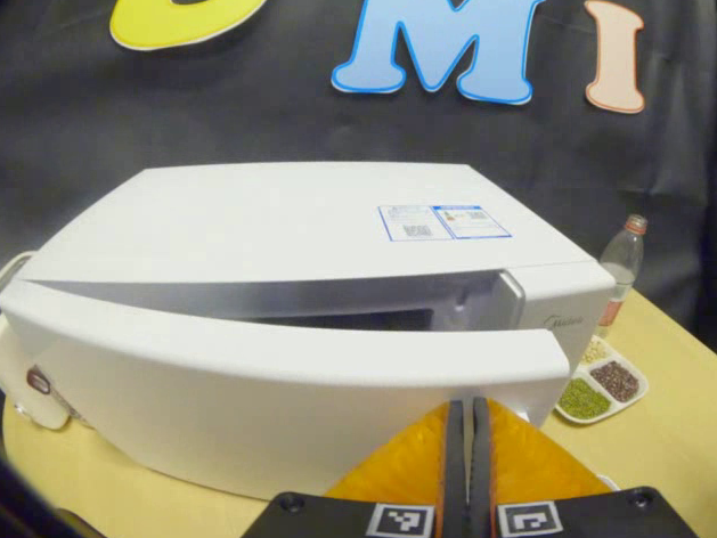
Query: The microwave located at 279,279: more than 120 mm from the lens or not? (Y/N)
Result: Y.
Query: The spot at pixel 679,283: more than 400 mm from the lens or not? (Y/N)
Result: Y.
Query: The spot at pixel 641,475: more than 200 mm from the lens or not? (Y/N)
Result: Y.
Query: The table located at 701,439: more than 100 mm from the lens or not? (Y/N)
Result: Y.
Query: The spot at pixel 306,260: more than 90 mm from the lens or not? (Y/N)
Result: Y.
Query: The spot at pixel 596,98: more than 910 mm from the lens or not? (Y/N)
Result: N.
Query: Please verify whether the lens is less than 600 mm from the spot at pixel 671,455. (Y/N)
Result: Y.
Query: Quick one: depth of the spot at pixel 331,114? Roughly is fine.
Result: 543 mm.
